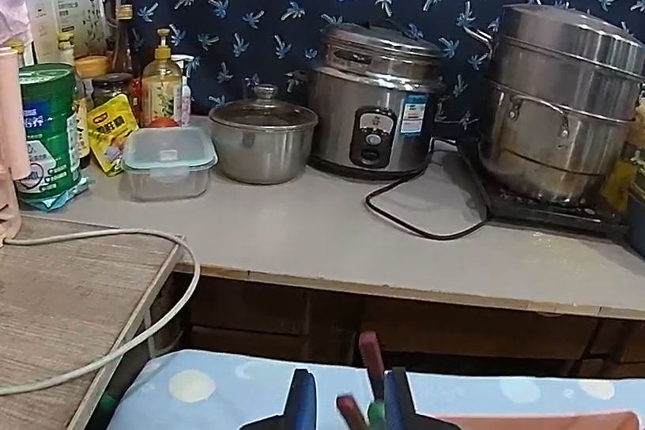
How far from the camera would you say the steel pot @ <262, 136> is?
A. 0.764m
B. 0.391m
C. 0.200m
A. 0.764m
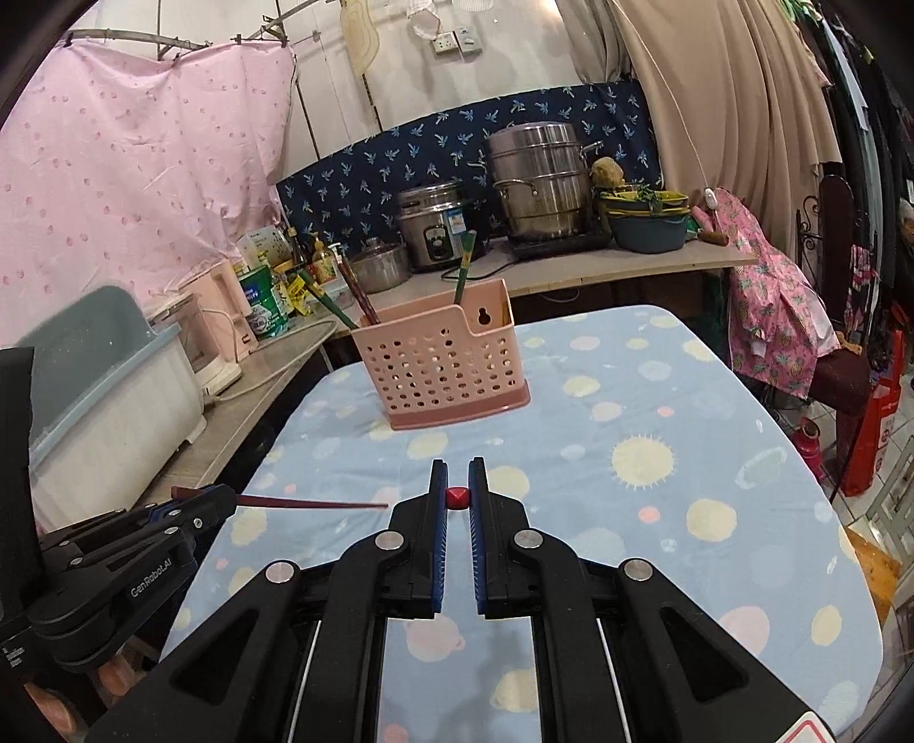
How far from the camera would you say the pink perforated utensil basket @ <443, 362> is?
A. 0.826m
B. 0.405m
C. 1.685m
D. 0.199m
B. 0.405m
